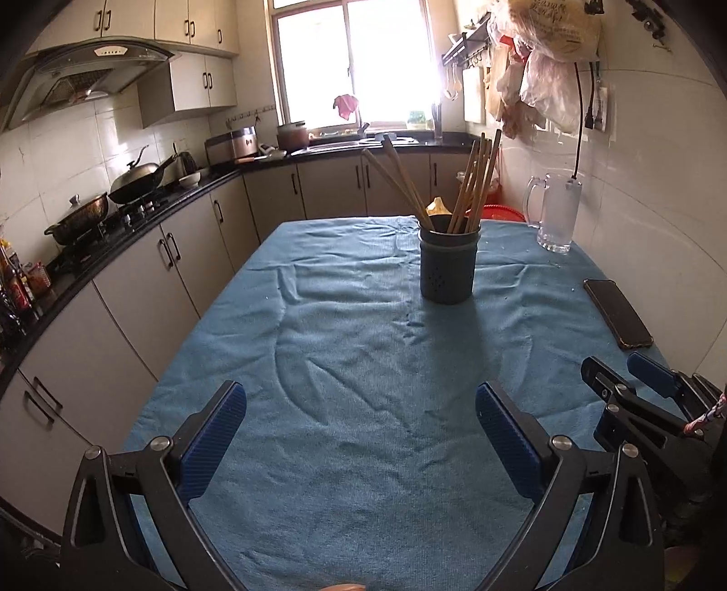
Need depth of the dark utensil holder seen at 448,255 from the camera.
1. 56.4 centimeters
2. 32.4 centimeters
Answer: 2
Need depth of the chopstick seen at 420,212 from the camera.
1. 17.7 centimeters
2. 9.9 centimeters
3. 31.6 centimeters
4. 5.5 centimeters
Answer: 3
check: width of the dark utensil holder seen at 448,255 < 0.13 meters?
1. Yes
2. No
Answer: 1
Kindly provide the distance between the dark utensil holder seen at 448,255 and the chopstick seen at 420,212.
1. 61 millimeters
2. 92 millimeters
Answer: 1
